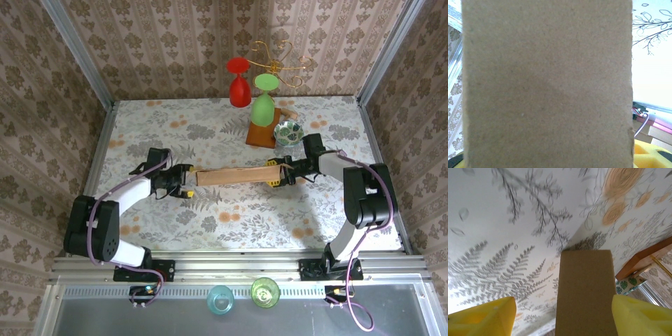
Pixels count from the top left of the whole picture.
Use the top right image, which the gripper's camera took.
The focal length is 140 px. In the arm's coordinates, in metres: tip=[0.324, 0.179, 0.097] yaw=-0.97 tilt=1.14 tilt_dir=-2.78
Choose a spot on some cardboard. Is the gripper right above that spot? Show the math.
Cardboard: pixel (548, 84)
Spot straight below the gripper: (617, 20)
Error right in the image ~ -0.021 m
Error up in the image ~ 0.041 m, ignoring height (the point only appears below the landing spot because of the viewpoint)
Image right, in the arm's axes = (cos(yaw), sin(yaw)) = (cos(-0.97), sin(-0.97)) = (0.565, -0.825)
Image up, in the arm's axes = (-sin(yaw), cos(yaw)) = (0.825, 0.565)
Move = error right * image right + error up * image up = -0.021 * (0.565, -0.825) + 0.041 * (0.825, 0.565) = (0.022, 0.040) m
New position = tip + move = (0.324, 0.179) + (0.022, 0.040) = (0.346, 0.219) m
Distance to move = sqrt(0.022**2 + 0.040**2) = 0.046 m
Lined up (within 0.02 m)? 0.046 >= 0.02, so no
